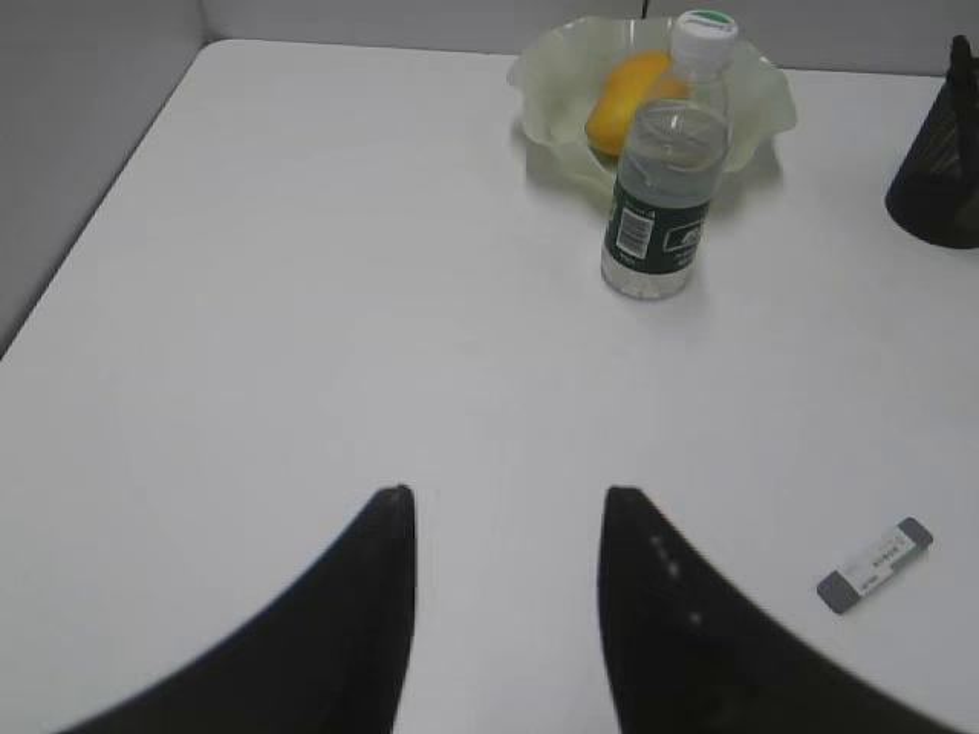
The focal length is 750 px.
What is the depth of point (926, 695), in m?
0.33
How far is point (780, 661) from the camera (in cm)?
7.2
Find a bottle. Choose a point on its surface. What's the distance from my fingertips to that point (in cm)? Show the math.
Where the fingertips would meet: at (506, 560), depth: about 12.0 cm
Bottle: at (670, 161), depth: about 41.2 cm
Ahead = object depth - fingertip depth = 41.2 - 12.0 = 29.2 cm
Right of the fingertips: about 9.6 cm
Down from the fingertips: about -13.2 cm
Distance = sqrt(ahead^2 + right^2 + down^2) = sqrt(29.2^2 + 9.6^2 + (-13.2)^2) = 33.5 cm
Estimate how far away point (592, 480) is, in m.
0.40
